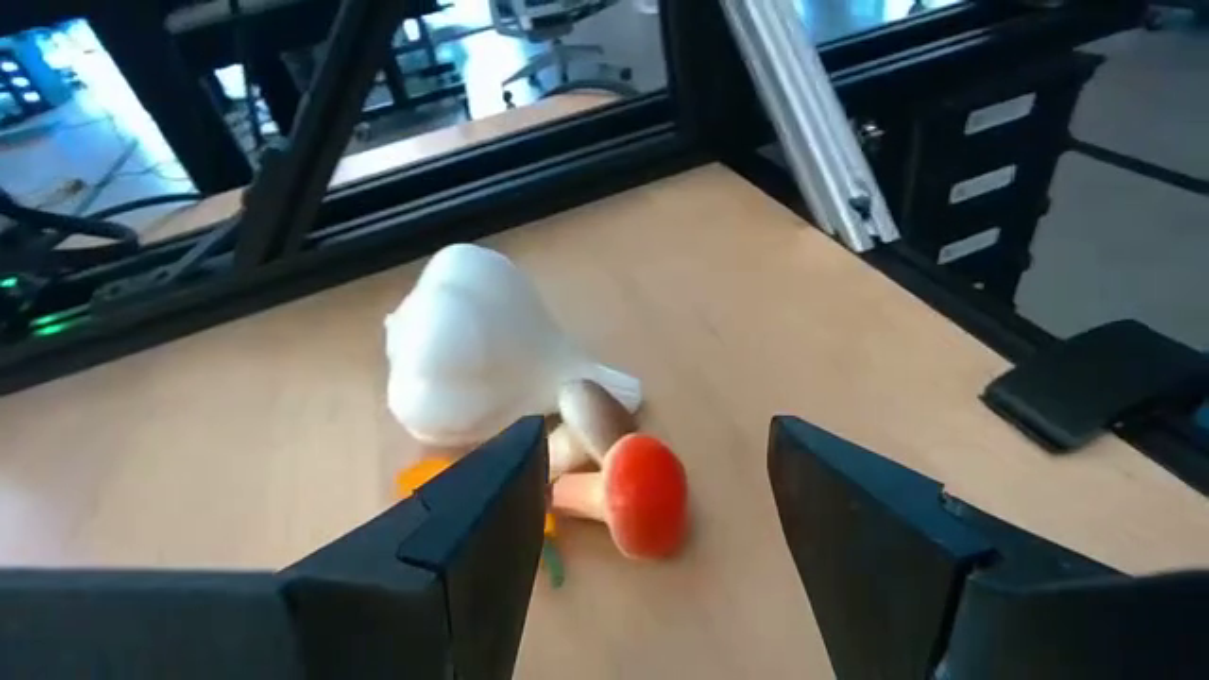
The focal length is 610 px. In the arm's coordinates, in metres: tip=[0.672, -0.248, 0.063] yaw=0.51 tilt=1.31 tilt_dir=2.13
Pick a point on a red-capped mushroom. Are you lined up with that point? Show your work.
Red-capped mushroom: pixel (633, 495)
Where the gripper would land, going straight down: (696, 609)
Gap right in the picture ≈ -0.010 m
Gap up in the picture ≈ 0.018 m
Picture right, in the arm's axes = (cos(yaw), sin(yaw)) = (cos(0.51), sin(0.51)) = (0.873, 0.488)
Picture up, in the arm's axes = (-sin(yaw), cos(yaw)) = (-0.488, 0.873)
Move = gap right * picture right + gap up * picture up = -0.010 * (0.873, 0.488) + 0.018 * (-0.488, 0.873) = (-0.018, 0.011) m
New position = tip + move = (0.672, -0.248) + (-0.018, 0.011) = (0.654, -0.237) m
Length of the move = sqrt((-0.018)^2 + 0.011^2) = 0.021 m
Lined up (within 0.02 m)? 0.021 >= 0.02, so no
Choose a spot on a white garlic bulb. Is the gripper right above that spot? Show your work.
White garlic bulb: pixel (473, 350)
Where the gripper would land, going straight down: (696, 609)
Gap right in the picture ≈ -0.049 m
Gap up in the picture ≈ 0.057 m
Picture right, in the arm's axes = (cos(yaw), sin(yaw)) = (cos(0.51), sin(0.51)) = (0.873, 0.488)
Picture up, in the arm's axes = (-sin(yaw), cos(yaw)) = (-0.488, 0.873)
Move = gap right * picture right + gap up * picture up = -0.049 * (0.873, 0.488) + 0.057 * (-0.488, 0.873) = (-0.071, 0.026) m
New position = tip + move = (0.672, -0.248) + (-0.071, 0.026) = (0.601, -0.222) m
Length of the move = sqrt((-0.071)^2 + 0.026^2) = 0.076 m
Lined up (within 0.02 m)? 0.076 >= 0.02, so no
